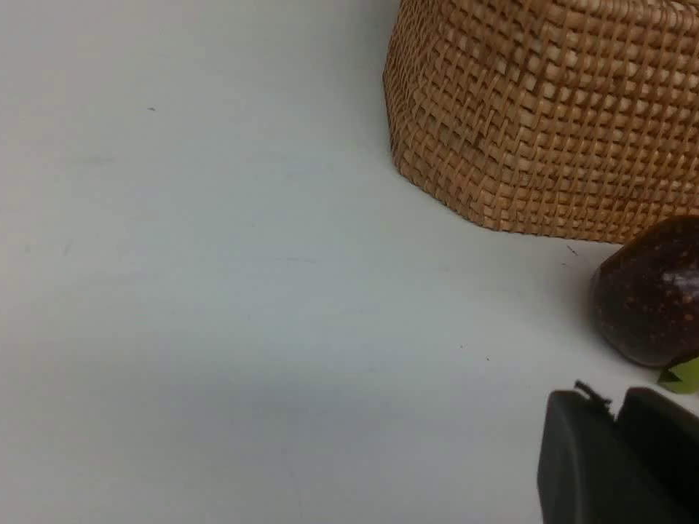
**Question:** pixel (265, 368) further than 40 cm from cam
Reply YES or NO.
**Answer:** NO

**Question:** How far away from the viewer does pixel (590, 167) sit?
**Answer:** 29.7 cm

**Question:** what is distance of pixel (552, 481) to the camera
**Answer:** 10.8 cm

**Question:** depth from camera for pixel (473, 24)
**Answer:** 27.5 cm

